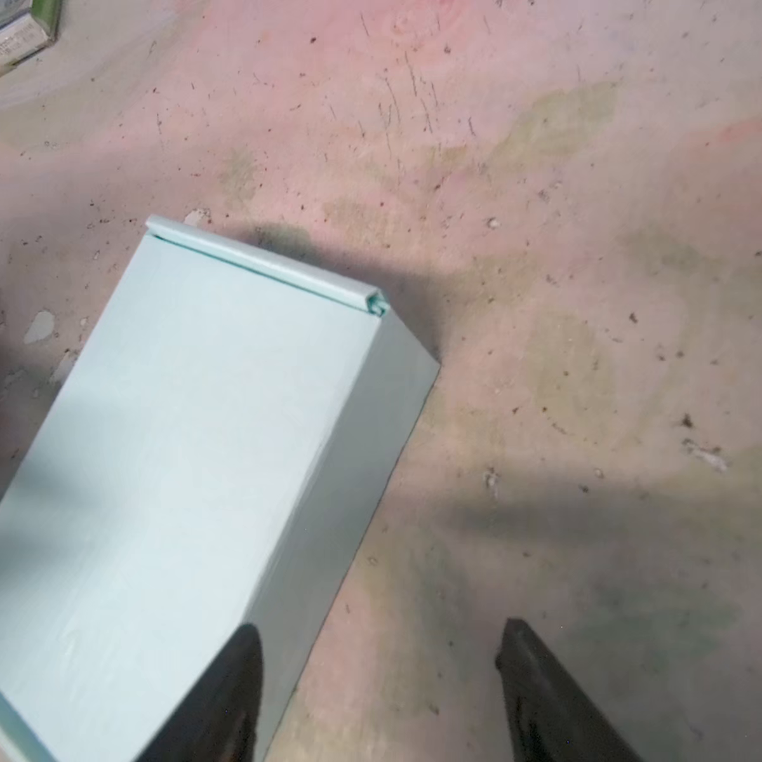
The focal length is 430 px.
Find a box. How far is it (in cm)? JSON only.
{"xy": [184, 514], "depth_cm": 12.3}
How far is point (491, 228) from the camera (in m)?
0.162
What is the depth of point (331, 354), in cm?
12.2
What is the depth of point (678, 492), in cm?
12.3
